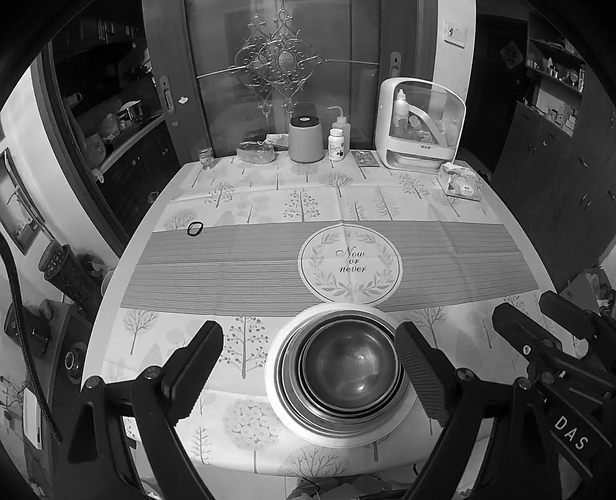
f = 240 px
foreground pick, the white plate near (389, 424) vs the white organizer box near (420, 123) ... white plate
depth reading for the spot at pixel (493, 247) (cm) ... 46
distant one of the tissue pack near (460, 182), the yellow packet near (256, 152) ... yellow packet
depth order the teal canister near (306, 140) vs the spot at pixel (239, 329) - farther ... teal canister near (306, 140)
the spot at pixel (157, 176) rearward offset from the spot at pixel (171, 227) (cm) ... 99
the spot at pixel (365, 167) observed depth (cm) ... 67
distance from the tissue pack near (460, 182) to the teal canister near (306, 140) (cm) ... 47
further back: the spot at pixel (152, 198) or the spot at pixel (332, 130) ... spot at pixel (152, 198)
